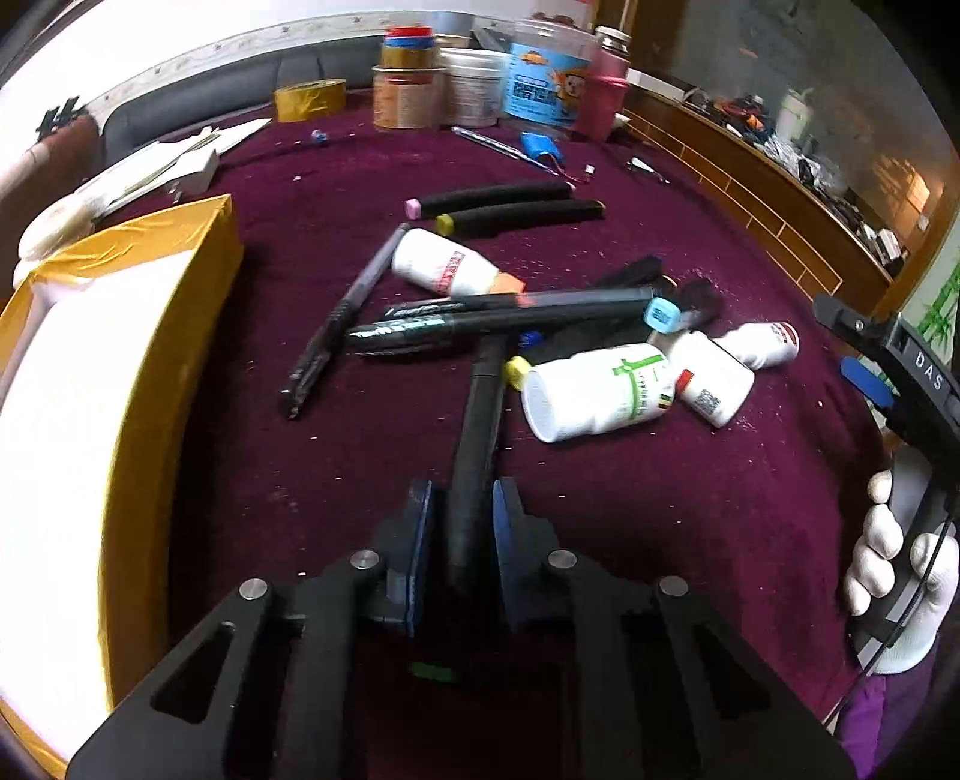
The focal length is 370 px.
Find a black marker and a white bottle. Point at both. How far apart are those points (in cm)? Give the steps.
Black marker: pixel (477, 432), depth ≈ 13.4 cm
White bottle: pixel (600, 390), depth ≈ 12.9 cm
Offset across the image ≈ 4.8 cm
Depth offset = 13.4 − 12.9 = 0.5 cm
Straight-line distance = √(offset across the image² + depth offset²) = √(4.8² + 0.5²) = 4.8 cm
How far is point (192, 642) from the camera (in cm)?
4.3
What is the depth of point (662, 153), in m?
0.403
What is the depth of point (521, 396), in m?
0.156
